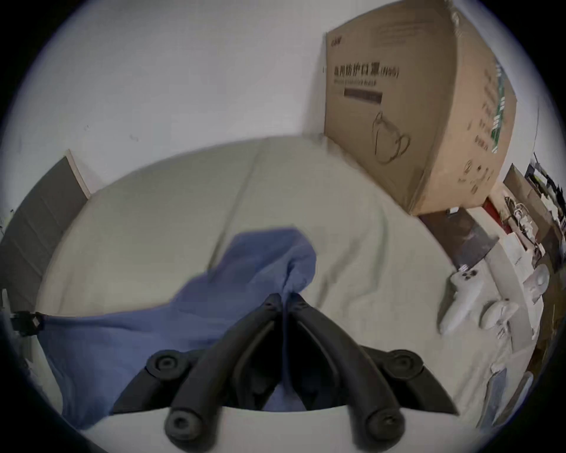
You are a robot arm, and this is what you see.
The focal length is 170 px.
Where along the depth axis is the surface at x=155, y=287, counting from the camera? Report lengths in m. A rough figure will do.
0.21 metres.
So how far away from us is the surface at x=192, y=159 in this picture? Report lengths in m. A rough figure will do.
0.57 metres or so.
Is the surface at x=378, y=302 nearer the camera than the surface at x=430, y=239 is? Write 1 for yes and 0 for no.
1
